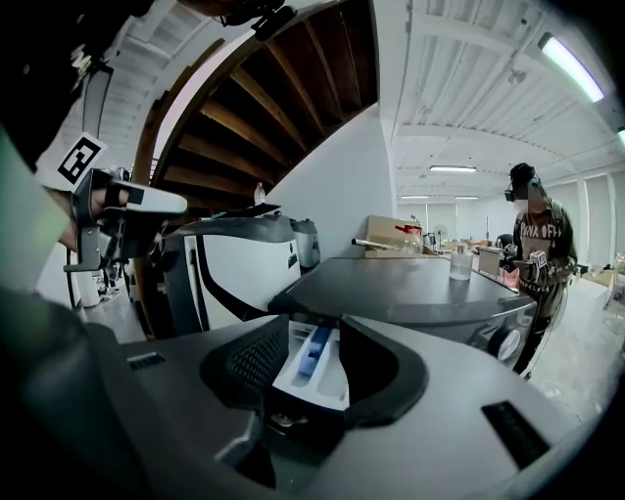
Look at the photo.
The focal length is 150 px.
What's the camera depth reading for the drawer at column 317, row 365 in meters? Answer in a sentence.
Relative to the camera, the drawer at column 317, row 365 sits at a depth of 0.197 metres.
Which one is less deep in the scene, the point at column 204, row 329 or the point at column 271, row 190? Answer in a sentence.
Of the point at column 204, row 329 and the point at column 271, row 190, the lower depth value goes to the point at column 204, row 329.
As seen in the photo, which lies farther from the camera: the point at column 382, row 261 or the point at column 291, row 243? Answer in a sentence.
Between the point at column 291, row 243 and the point at column 382, row 261, the one that lies farther from the camera is the point at column 291, row 243.
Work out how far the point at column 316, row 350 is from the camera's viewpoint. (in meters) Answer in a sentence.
Measured from the camera, the point at column 316, row 350 is 0.231 metres away.
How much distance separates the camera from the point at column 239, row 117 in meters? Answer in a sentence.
The point at column 239, row 117 has a depth from the camera of 0.806 metres.
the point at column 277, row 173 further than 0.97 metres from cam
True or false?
True.
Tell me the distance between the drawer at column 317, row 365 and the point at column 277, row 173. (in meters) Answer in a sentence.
The drawer at column 317, row 365 and the point at column 277, row 173 sit about 1.896 metres from each other.
